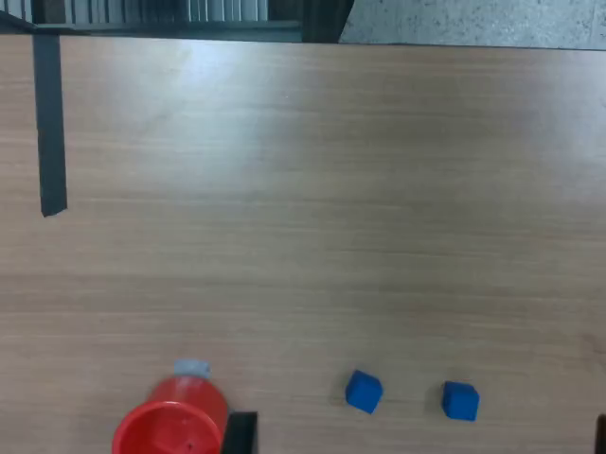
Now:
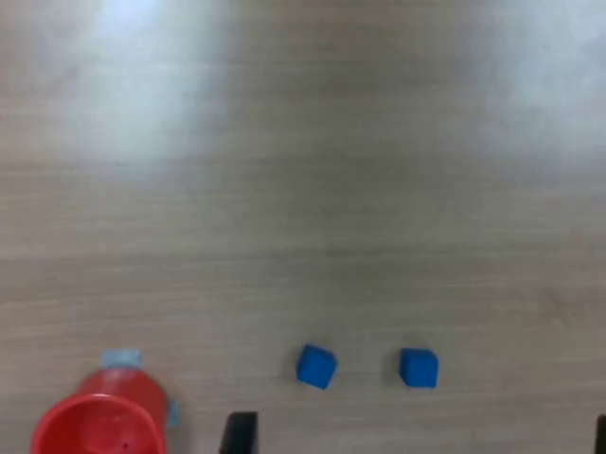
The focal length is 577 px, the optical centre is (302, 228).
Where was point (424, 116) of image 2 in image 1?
[480, 166]
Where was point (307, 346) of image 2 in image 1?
[356, 372]
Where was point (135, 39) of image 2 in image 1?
[220, 87]
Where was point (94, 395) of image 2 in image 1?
[167, 402]
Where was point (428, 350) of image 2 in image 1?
[470, 385]
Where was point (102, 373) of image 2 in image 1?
[175, 381]
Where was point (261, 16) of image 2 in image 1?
[333, 70]
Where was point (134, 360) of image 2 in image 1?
[203, 371]
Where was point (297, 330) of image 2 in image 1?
[348, 356]
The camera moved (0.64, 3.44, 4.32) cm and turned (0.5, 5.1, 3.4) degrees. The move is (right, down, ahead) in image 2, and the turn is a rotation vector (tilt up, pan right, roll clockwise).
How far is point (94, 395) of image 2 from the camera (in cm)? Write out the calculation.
In image 1: (167, 402)
Lens distortion: small
Without the rotation = (167, 402) rotated by (-0.5, -5.1, -3.4) degrees = (122, 421)
Shift in x = 122 - 94 = 28 px
Pixels from centre = 122 - 302 = -180 px
Depth = (focal length * move right - pixels from centre * move ahead) / shift = (577 * 0.64 - (-180) * 4.32) / 28 = (369.28 - (-777.6)) / 28 = 1146.88 / 28 = 41.0 cm
